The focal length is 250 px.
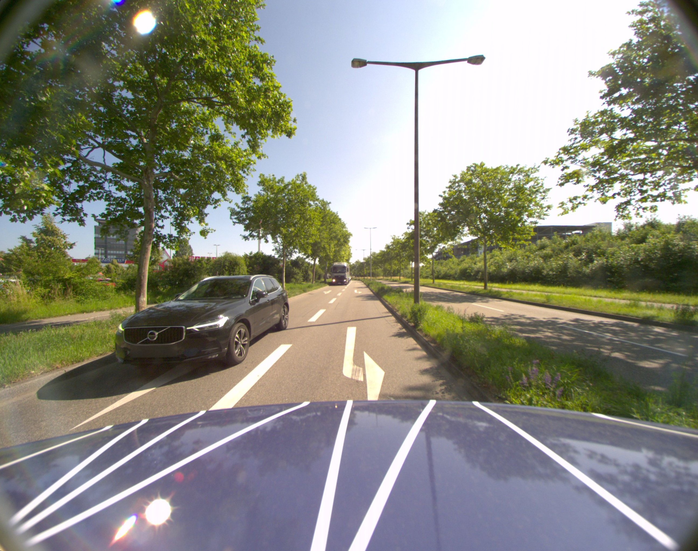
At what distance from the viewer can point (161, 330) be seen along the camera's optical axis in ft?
12.1

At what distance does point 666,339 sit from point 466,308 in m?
6.51

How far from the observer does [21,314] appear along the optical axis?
9.55 meters

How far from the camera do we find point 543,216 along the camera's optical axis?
1970cm

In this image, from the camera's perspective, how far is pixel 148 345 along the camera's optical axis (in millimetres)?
3579

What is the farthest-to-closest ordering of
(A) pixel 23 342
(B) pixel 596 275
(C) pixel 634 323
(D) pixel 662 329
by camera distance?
(B) pixel 596 275, (C) pixel 634 323, (D) pixel 662 329, (A) pixel 23 342

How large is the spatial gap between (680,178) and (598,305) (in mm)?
6030

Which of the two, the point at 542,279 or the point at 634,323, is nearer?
the point at 634,323

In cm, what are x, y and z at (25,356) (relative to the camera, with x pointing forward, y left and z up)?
(434, 576, -139)

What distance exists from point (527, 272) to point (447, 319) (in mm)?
32299

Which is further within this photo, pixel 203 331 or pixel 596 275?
pixel 596 275

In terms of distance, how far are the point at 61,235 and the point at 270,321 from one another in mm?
22730

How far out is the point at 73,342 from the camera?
17.8 ft

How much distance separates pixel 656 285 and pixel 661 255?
85.9 inches

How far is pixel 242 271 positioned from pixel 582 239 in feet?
124

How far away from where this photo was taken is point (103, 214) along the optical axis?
894 cm

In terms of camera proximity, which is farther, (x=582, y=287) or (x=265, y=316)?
(x=582, y=287)

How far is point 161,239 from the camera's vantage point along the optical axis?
9.78 meters

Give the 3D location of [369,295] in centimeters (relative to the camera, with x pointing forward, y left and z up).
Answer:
(2047, -155, -144)

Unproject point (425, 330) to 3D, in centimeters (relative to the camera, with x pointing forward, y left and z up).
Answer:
(597, -182, -127)

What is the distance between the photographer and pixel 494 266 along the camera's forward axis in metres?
40.9

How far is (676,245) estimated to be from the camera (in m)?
17.6

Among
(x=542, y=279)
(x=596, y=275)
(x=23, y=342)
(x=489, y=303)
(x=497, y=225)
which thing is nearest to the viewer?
(x=23, y=342)
